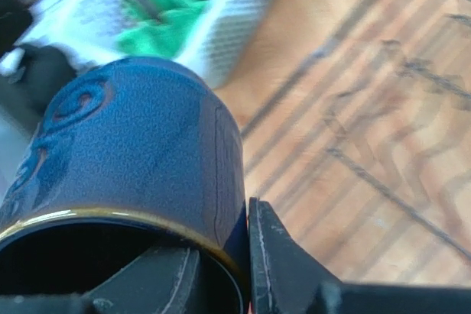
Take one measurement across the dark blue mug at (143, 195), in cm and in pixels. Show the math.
Actual size ≈ 5.4 cm
Edges: (22, 165), (245, 221)
Size in pixels = √((245 - 22)² + (221 - 165)²) = 230 px
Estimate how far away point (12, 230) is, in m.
0.097
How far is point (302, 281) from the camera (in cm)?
8.5
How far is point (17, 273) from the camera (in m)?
0.121
